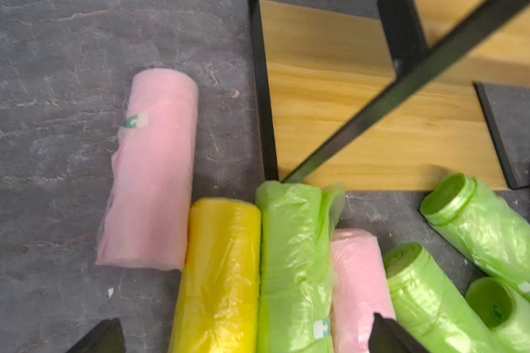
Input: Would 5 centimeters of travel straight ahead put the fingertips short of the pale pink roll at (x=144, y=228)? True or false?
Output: True
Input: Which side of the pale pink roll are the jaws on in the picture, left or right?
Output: right
